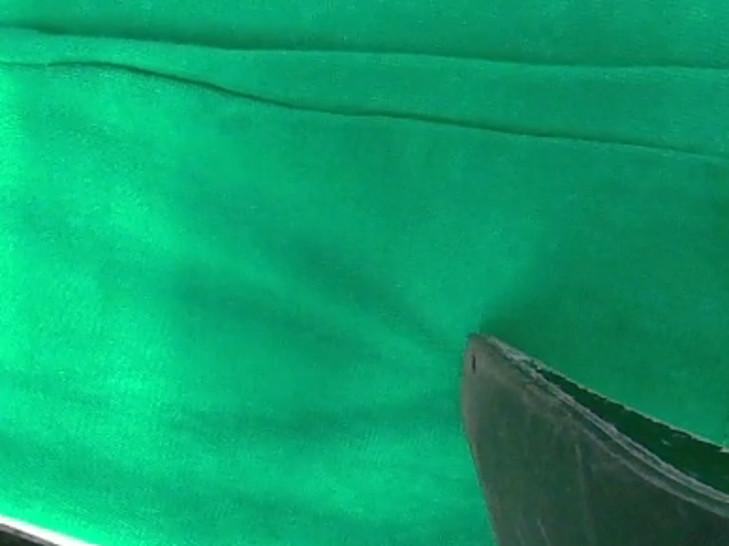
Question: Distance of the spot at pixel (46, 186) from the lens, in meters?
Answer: 0.161 m.

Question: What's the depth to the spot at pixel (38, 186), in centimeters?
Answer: 16.1 cm.

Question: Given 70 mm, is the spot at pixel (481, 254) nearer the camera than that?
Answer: Nope.

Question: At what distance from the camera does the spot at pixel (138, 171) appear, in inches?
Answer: 6.1 in.

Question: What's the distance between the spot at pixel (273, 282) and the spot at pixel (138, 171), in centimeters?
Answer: 3.4 cm.

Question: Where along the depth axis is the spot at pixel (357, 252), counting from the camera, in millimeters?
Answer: 151 mm.

